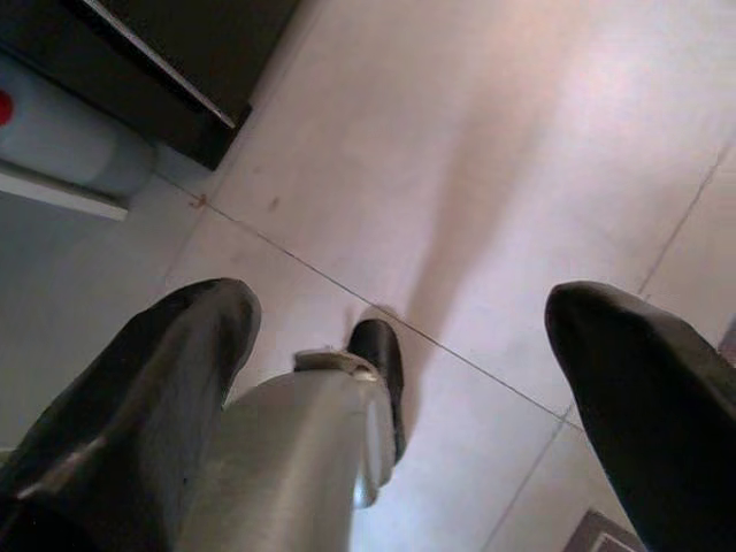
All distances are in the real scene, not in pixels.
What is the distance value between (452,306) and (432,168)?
186 millimetres

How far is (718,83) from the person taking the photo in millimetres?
582

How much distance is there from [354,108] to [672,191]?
42.5 cm

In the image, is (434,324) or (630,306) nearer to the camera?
(630,306)

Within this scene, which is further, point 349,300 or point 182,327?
point 349,300

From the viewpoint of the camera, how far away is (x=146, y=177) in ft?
2.30

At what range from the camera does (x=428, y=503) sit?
61.0 centimetres

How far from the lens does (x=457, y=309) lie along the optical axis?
2.012ft

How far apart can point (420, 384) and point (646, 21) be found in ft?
1.81

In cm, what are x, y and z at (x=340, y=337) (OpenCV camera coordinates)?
(-3.5, 9.5, 64.1)

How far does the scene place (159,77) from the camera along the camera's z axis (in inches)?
19.33

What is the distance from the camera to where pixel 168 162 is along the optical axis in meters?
0.70

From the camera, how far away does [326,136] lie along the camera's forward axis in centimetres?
65.4

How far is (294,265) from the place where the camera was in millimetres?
656

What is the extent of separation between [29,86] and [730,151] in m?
0.82

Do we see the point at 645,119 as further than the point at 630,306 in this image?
Yes

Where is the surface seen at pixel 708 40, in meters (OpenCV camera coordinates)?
(0.428, -0.283, 0.582)

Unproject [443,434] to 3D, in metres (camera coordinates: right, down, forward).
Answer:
(0.101, 0.218, 0.611)

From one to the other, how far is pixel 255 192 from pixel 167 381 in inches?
24.98

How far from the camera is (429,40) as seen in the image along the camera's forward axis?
63.2 cm

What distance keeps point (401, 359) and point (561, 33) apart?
480 mm
